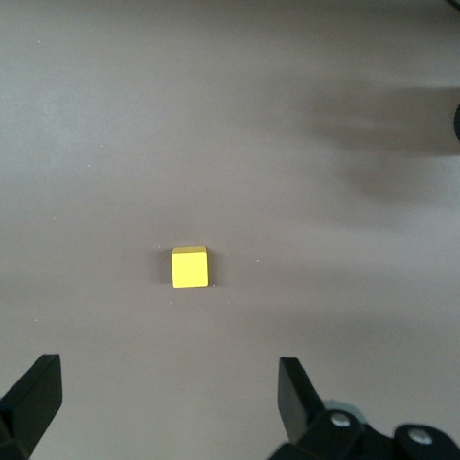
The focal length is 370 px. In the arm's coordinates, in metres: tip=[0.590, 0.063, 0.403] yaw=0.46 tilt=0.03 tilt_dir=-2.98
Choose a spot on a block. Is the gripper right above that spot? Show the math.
Block: at (189, 266)
Going straight down, the gripper lands at: (196, 242)
Error right in the image ≈ -0.008 m
Error up in the image ≈ -0.028 m
Image right, in the arm's axes = (cos(yaw), sin(yaw)) = (cos(0.46), sin(0.46)) = (0.896, 0.444)
Image up, in the arm's axes = (-sin(yaw), cos(yaw)) = (-0.444, 0.896)
Move = error right * image right + error up * image up = -0.008 * (0.896, 0.444) + (-0.028) * (-0.444, 0.896) = (0.005, -0.029) m
New position = tip + move = (0.590, 0.063) + (0.005, -0.029) = (0.595, 0.034) m
Distance to move = sqrt(0.005^2 + (-0.029)^2) = 0.029 m
Lined up (within 0.02 m)? 0.029 >= 0.02, so no
